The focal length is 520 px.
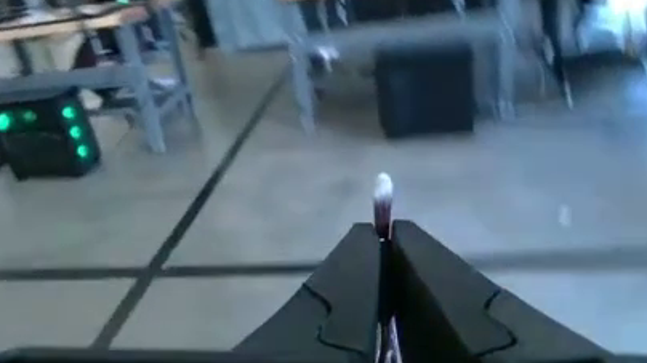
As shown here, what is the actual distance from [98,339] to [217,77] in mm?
2866

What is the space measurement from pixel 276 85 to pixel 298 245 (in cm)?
209.5

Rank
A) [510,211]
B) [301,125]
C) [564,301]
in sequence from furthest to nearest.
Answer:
[301,125] > [510,211] > [564,301]

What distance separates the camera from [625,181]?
2.12 metres

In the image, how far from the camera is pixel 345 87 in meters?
3.56

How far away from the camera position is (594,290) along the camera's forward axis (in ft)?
5.28

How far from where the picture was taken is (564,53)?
3031 millimetres

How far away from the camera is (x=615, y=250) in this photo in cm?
176.4

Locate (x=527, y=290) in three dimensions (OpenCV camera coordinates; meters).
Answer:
(0.644, 0.342, 1.653)

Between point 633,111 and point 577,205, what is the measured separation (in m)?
1.03

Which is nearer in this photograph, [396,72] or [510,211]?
[510,211]

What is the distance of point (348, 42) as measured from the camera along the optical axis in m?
2.79

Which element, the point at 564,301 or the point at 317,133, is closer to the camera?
the point at 564,301

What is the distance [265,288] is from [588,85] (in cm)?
231.6

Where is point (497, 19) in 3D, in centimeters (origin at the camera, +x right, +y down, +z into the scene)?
(90.4, -84.3, 266.1)

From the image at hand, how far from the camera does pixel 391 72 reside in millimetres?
2565

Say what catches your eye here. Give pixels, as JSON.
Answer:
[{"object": "makeup brush", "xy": [383, 205]}]

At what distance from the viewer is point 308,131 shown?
3.02 meters
